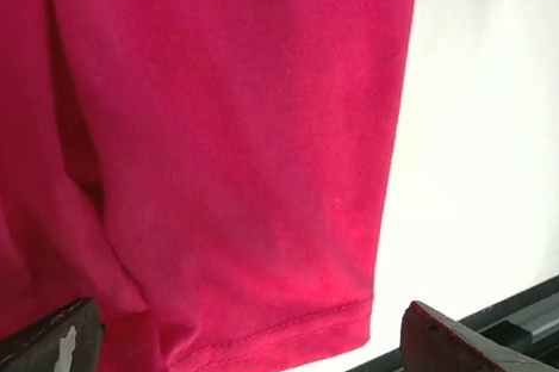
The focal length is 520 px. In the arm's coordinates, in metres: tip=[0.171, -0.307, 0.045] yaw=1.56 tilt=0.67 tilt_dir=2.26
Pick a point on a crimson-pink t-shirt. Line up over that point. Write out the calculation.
Crimson-pink t-shirt: at (35, 134)
Going straight down, the gripper lands at: (203, 274)
Gap right in the picture ≈ -0.045 m
Gap up in the picture ≈ 0.054 m
Picture right, in the arm's axes = (cos(yaw), sin(yaw)) = (cos(1.56), sin(1.56)) = (0.011, 1.000)
Picture up, in the arm's axes = (-sin(yaw), cos(yaw)) = (-1.000, 0.011)
Move = gap right × picture right + gap up × picture up = -0.045 × (0.011, 1.000) + 0.054 × (-1.000, 0.011) = (-0.054, -0.044) m
New position = tip + move = (0.171, -0.307) + (-0.054, -0.044) = (0.117, -0.351) m
Distance to move = √((-0.054)² + (-0.044)²) = 0.070 m
Lined up to begin with (within 0.02 m)? 0.070 ≥ 0.02, so no
